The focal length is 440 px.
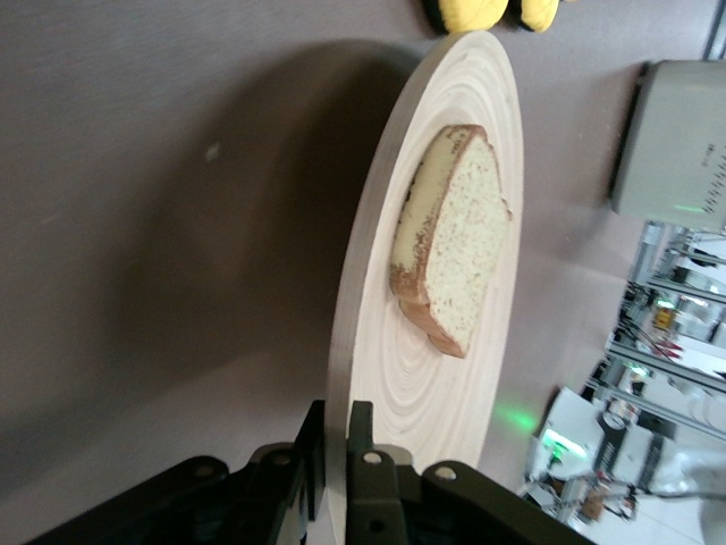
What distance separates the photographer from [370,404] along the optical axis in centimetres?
15.8

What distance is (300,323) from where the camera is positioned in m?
0.234

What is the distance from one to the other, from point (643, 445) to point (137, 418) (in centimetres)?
96.0

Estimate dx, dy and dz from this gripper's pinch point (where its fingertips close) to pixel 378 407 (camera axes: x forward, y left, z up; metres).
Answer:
(0.044, -0.016, 0.001)

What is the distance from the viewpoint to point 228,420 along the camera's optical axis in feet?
0.702

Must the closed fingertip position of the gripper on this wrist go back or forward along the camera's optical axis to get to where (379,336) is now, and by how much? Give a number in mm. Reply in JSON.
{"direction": "forward", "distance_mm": 34}

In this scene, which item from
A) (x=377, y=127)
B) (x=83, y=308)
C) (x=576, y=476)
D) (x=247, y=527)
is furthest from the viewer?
(x=576, y=476)

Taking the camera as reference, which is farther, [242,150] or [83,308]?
[242,150]

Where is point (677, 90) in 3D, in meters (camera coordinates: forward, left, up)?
(0.638, -0.456, 0.274)

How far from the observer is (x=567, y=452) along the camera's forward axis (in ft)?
2.959

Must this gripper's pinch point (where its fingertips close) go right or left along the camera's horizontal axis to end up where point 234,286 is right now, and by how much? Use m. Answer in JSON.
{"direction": "left", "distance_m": 0.048}

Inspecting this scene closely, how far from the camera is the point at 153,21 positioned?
137 millimetres

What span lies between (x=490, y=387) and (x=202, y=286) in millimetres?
234

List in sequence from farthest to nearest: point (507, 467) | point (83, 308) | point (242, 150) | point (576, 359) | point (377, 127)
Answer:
point (576, 359) → point (507, 467) → point (377, 127) → point (242, 150) → point (83, 308)

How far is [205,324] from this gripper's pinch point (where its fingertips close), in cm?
7.5

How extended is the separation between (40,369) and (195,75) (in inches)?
4.38

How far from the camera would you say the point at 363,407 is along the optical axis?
0.155 m

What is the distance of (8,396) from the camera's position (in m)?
0.137

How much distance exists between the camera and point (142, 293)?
16.1 cm

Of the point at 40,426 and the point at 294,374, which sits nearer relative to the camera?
the point at 40,426

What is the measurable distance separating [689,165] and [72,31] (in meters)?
0.794

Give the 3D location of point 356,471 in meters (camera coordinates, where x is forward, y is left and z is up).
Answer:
(0.113, 0.003, -0.050)

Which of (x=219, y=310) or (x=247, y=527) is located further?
(x=219, y=310)

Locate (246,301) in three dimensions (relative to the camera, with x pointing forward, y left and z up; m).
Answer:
(0.201, 0.055, -0.011)

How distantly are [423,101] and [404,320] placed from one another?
10.5 cm

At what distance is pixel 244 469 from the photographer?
121mm
